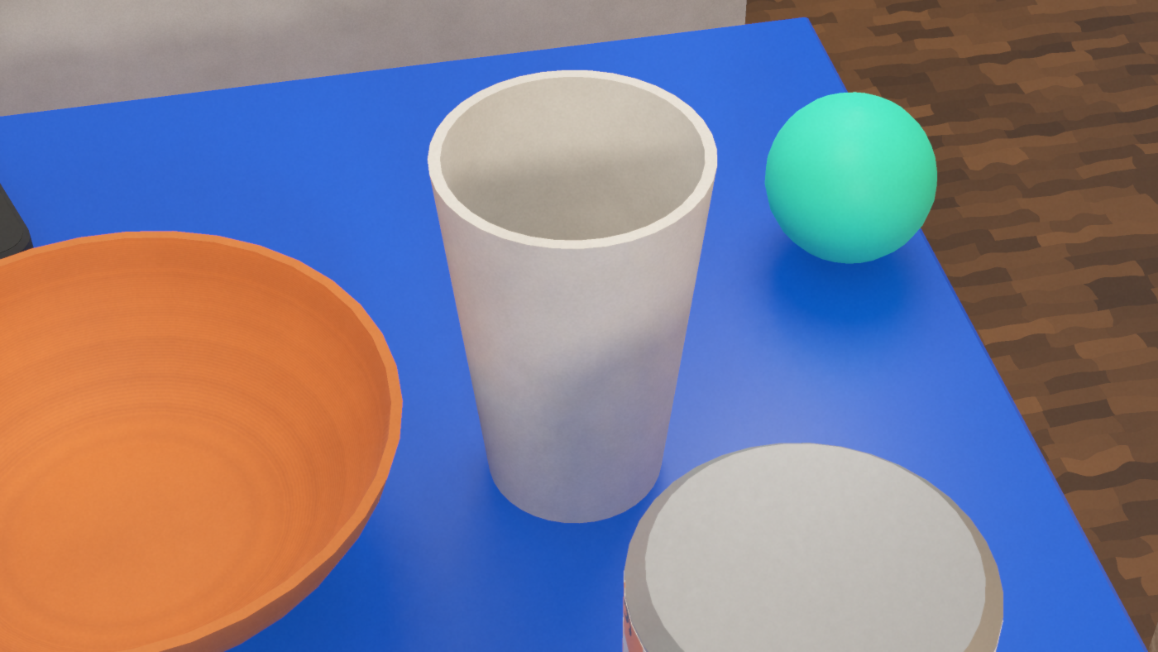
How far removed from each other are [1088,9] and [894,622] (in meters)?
1.785

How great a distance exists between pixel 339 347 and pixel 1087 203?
1376mm

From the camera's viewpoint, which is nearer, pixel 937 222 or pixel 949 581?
pixel 949 581

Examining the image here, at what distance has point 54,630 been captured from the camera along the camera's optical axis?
475 mm

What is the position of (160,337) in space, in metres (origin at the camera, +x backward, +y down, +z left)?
(-0.535, 0.003, 0.123)

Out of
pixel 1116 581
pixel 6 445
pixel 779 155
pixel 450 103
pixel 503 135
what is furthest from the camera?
pixel 1116 581

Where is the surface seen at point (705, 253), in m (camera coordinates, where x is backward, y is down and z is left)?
(-0.590, -0.023, -0.041)

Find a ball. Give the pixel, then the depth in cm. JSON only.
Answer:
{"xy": [851, 177], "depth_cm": 54.8}

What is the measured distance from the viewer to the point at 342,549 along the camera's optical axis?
0.448 m

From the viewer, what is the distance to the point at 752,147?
630 millimetres

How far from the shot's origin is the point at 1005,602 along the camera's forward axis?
48.6 centimetres

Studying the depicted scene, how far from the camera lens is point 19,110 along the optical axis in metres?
0.775

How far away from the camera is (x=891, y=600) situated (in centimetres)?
34.8

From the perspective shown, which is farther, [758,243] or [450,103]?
[450,103]

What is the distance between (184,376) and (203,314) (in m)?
0.019

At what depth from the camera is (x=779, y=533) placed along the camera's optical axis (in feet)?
1.182

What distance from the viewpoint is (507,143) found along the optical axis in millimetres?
479

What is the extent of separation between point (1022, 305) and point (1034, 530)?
3.898 ft
